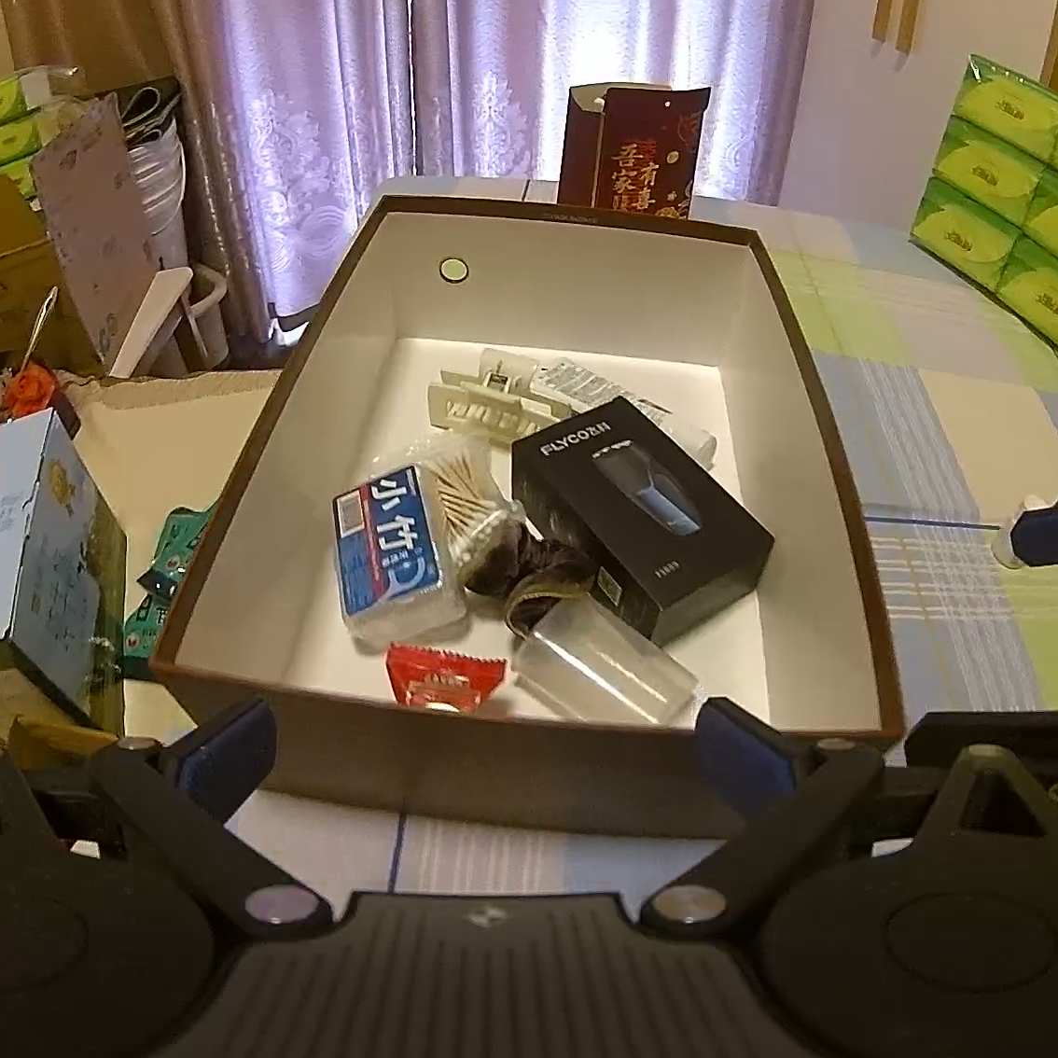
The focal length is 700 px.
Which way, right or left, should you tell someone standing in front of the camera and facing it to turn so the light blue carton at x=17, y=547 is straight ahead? Right
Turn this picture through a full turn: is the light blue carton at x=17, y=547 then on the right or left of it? Left
